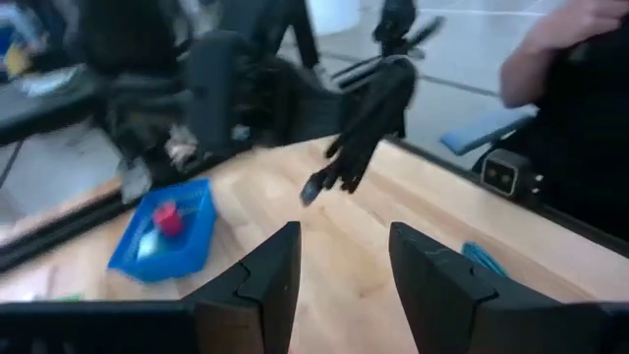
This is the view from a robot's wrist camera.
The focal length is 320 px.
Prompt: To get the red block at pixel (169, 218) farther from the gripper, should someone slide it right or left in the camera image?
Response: Left.

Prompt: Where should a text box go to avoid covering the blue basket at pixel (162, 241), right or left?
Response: Right.

